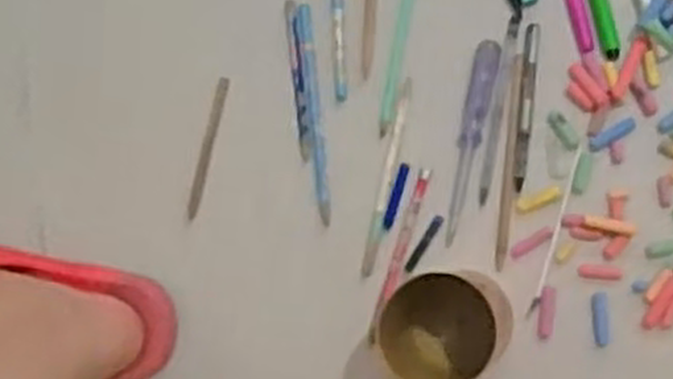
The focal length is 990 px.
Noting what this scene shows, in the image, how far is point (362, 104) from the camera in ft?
2.45

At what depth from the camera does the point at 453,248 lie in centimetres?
72.2

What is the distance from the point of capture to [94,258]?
0.81 meters

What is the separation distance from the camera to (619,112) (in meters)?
0.69

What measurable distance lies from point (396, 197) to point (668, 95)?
0.21 m

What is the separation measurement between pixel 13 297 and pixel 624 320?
1.373 ft

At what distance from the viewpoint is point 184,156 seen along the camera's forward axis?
787 millimetres

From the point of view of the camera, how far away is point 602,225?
27.21 inches

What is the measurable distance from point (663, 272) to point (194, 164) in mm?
361

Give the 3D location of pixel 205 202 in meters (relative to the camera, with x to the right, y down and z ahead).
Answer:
(-0.096, 0.010, 0.779)

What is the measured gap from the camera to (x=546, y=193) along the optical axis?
704 mm

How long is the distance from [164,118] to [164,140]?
0.02 metres

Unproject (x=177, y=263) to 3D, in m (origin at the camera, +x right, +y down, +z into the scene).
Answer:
(-0.115, 0.055, 0.778)

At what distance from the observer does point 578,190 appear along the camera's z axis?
2.293 feet

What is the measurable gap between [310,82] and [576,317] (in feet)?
0.87

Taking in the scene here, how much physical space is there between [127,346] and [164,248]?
0.08 m

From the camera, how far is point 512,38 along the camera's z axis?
0.72m

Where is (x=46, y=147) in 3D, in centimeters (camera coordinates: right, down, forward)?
(-22.0, -3.4, 82.8)
